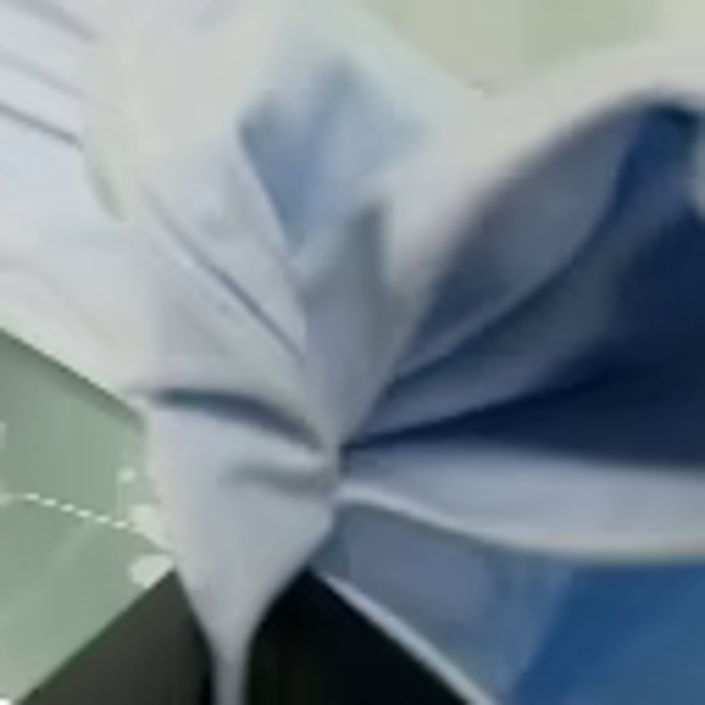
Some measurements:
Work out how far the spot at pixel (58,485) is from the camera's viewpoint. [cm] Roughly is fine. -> 49cm
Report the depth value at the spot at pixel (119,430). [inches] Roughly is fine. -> 19in
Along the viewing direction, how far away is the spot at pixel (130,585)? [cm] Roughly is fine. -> 48cm
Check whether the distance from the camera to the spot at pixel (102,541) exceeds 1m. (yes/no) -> No
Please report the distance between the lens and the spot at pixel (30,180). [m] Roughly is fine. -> 0.48m
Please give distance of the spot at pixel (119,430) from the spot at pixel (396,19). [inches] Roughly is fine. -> 7in
